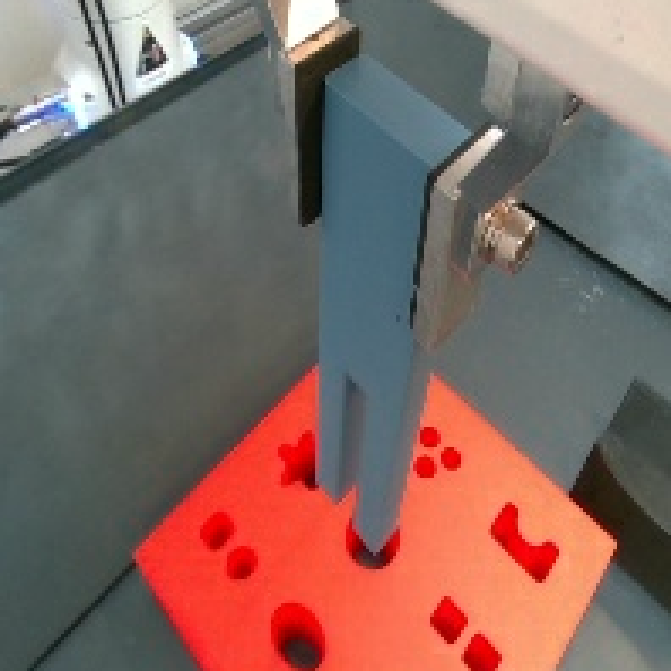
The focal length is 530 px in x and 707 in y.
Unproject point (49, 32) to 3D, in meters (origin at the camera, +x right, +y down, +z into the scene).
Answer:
(-0.431, -0.343, 0.810)

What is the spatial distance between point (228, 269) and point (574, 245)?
376 mm

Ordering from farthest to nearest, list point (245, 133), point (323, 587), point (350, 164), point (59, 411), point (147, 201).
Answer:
point (245, 133) > point (147, 201) > point (59, 411) > point (323, 587) > point (350, 164)

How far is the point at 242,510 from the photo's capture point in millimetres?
363

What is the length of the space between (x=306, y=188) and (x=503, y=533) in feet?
0.97

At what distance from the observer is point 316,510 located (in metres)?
0.36

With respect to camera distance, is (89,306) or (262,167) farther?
(262,167)

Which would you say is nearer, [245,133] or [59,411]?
[59,411]

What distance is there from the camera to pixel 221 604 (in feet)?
1.08

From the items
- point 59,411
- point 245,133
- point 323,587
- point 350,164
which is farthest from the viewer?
point 245,133

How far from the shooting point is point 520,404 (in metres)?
0.47

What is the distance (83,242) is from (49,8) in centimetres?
57.8

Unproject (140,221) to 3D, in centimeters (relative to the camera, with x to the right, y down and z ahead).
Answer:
(-14.6, -6.4, 40.2)

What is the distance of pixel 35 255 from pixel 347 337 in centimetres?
28.1

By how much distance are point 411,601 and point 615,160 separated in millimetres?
416

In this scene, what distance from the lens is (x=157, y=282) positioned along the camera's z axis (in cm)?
40.6

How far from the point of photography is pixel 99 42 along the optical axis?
1.707 feet

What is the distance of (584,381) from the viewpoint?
482 millimetres

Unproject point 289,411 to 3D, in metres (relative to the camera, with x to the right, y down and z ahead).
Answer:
(-0.035, 0.044, 0.404)

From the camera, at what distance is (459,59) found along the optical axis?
57.3cm

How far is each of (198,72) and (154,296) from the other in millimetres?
142

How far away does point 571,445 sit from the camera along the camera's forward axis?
44.7 cm
